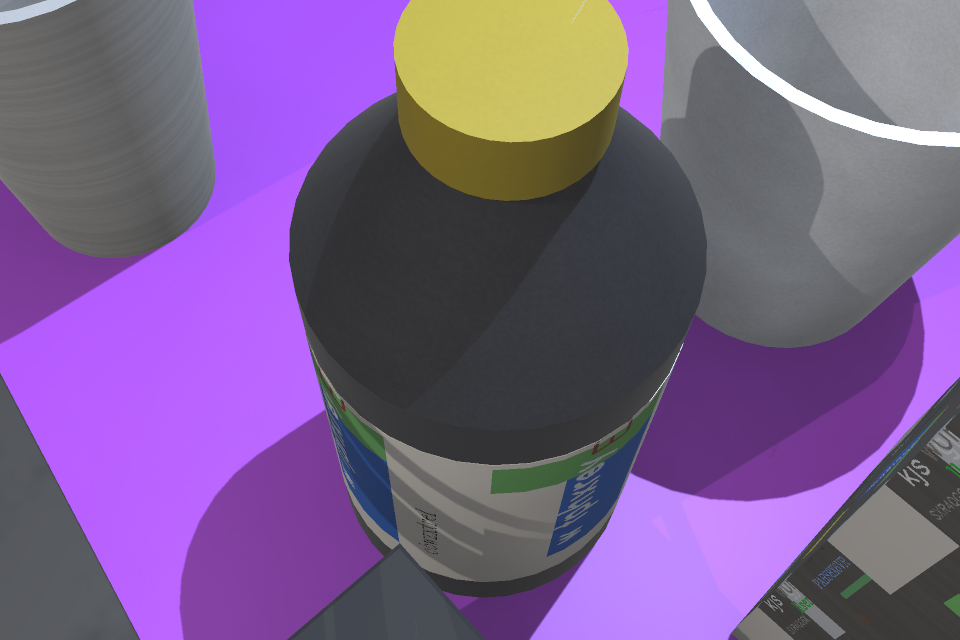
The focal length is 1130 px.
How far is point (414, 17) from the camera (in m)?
0.15
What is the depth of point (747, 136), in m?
0.22
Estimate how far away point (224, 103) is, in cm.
32.9
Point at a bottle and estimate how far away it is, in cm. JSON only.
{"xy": [495, 289], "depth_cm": 15.9}
